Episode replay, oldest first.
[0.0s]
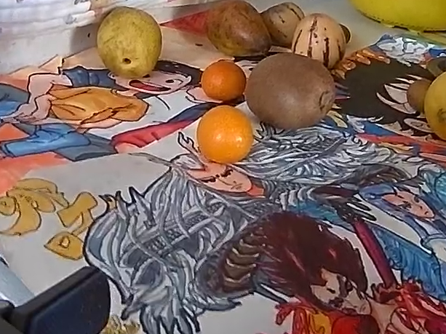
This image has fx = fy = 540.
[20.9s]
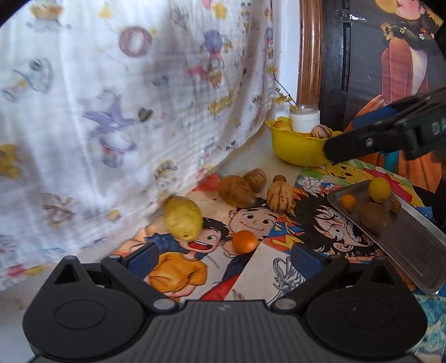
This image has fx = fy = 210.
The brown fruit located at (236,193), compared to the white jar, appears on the left side in the image.
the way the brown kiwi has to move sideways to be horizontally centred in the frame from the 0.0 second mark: left.
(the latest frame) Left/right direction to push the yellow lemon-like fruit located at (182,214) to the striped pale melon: right.
